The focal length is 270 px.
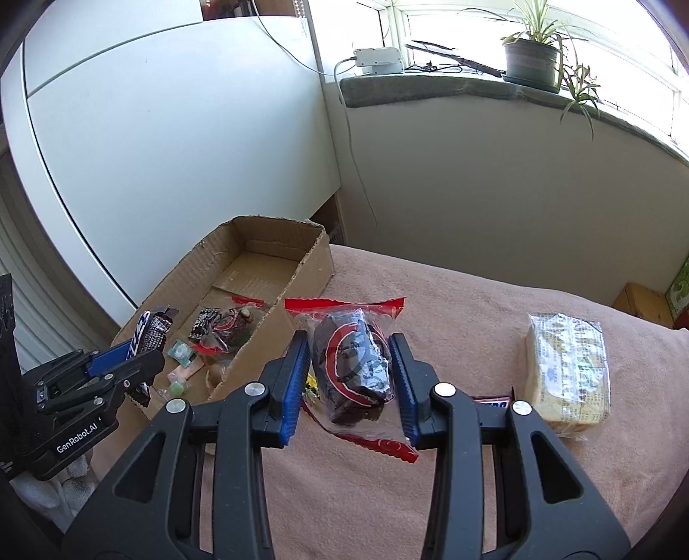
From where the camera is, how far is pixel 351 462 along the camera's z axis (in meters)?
0.17

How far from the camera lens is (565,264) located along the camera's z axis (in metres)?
0.54

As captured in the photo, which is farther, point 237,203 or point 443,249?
point 443,249

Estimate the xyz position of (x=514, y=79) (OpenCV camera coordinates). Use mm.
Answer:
(366, -415, 370)

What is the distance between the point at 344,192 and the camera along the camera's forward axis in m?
0.76

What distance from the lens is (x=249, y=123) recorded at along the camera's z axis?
42.4 cm

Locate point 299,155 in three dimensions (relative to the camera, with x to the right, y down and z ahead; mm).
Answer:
(-107, -276, 579)

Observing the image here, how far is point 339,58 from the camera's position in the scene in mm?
568

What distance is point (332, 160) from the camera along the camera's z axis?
70.2cm

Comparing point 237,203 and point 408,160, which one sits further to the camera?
point 408,160

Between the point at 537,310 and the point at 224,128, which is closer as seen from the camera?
the point at 537,310

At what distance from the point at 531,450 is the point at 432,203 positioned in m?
0.66

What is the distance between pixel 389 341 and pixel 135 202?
38.1 cm

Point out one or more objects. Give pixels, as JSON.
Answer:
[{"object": "red-trimmed clear snack bag", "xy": [353, 357]}]

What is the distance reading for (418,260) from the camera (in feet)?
2.58

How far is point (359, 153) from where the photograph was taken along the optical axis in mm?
653

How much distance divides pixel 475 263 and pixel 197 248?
26.75 inches

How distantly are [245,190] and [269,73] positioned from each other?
0.26 metres
